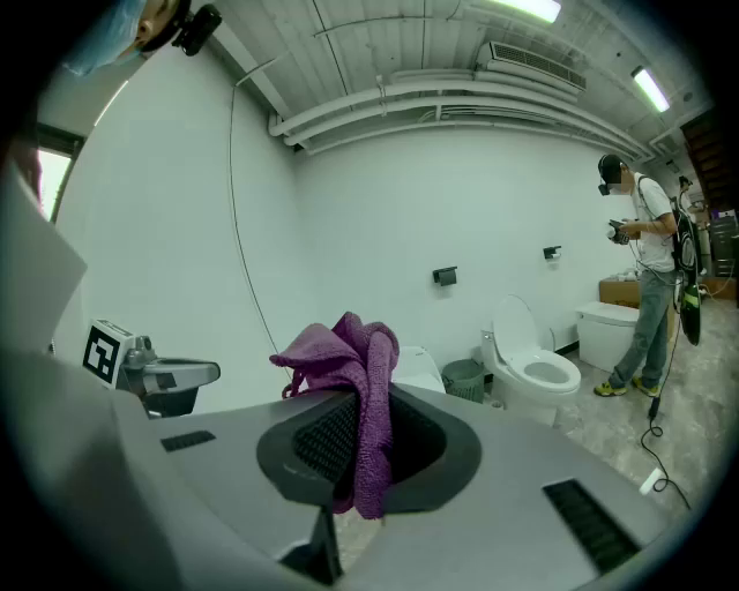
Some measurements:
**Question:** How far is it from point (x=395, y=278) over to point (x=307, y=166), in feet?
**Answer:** Roughly 4.7 feet in a straight line.

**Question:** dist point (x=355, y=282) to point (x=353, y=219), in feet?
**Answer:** roughly 1.8 feet

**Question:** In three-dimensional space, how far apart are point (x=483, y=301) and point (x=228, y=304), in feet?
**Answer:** 5.7 feet

